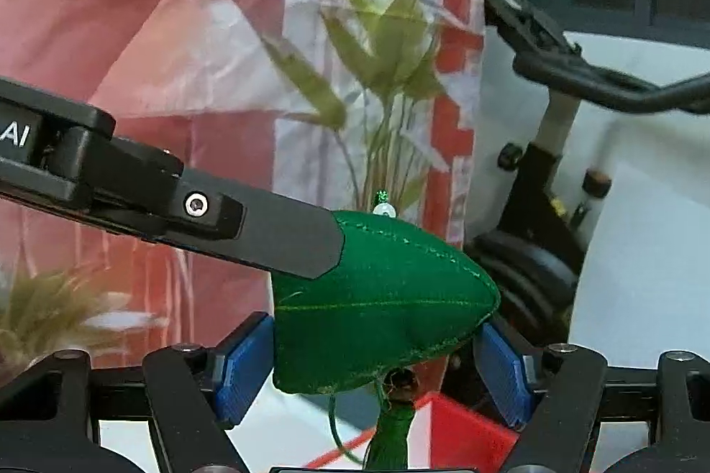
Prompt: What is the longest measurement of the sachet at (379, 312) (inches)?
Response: Approximately 2.2 inches.

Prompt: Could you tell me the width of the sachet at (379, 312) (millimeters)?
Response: Approximately 39 millimeters.

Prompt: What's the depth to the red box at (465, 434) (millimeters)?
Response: Approximately 391 millimeters.

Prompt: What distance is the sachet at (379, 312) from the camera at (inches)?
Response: Approximately 5.0 inches.

